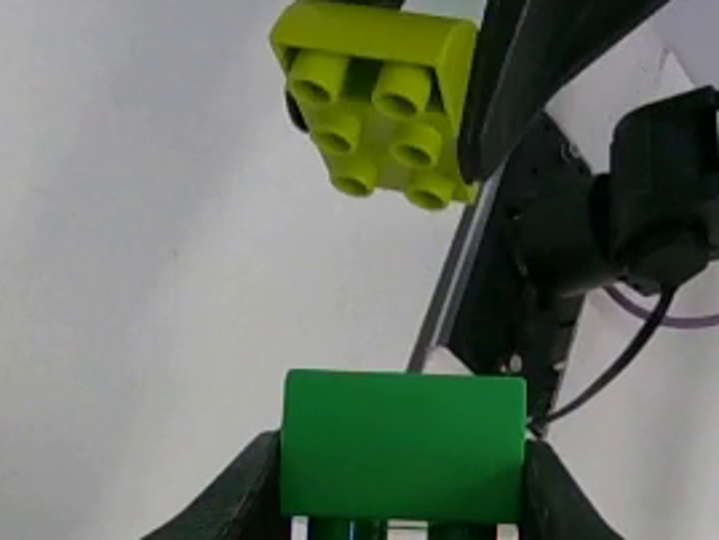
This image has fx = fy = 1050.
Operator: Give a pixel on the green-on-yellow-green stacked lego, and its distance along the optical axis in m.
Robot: I don't see a green-on-yellow-green stacked lego.
Operator: Is the spot at pixel (212, 509) out past 0.2 m from the camera?
Robot: nope
Operator: Estimate the camera's range to the dark green brick at (402, 447). Reply in plain English.
Robot: Depth: 0.131 m.
Operator: How much extra depth does the spot at pixel (584, 217) have over the spot at pixel (33, 52)? Reply in plain English.
Robot: By about 0.143 m.
